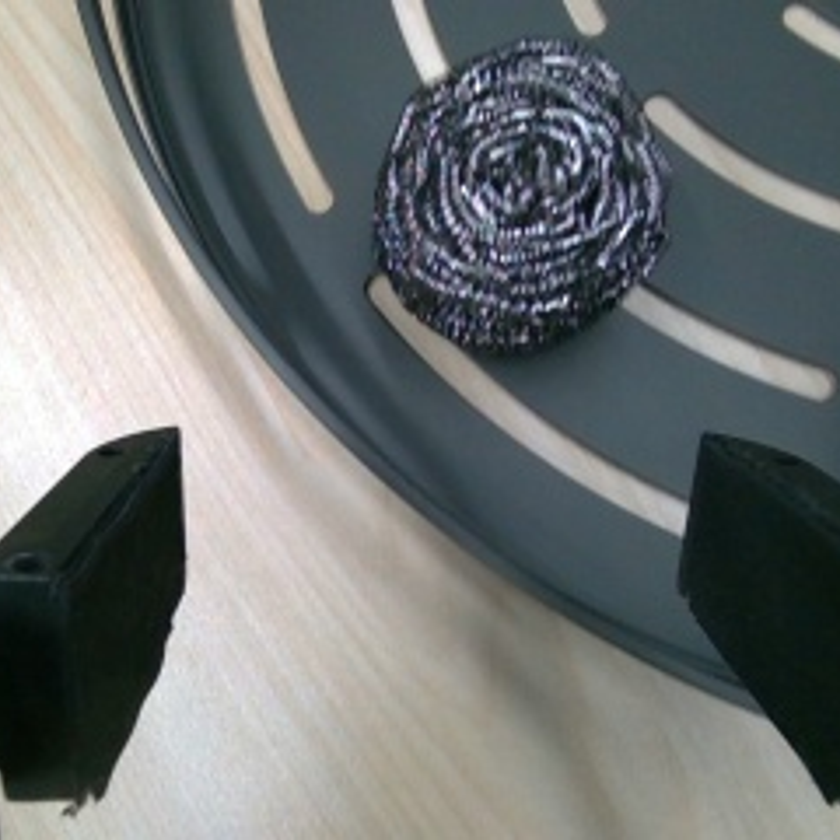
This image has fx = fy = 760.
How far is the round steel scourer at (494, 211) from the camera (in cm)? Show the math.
Actual size ≈ 5.8 cm
Edges: (381, 268), (651, 133)
Size in pixels = sqrt((651 - 381)^2 + (268 - 133)^2) = 302 px
Distance from the camera = focal length * actual size / size in pixels = 760 * 5.8 / 302 = 14.6 cm
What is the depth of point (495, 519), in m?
0.17
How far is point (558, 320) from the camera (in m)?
0.15
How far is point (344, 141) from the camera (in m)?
0.19
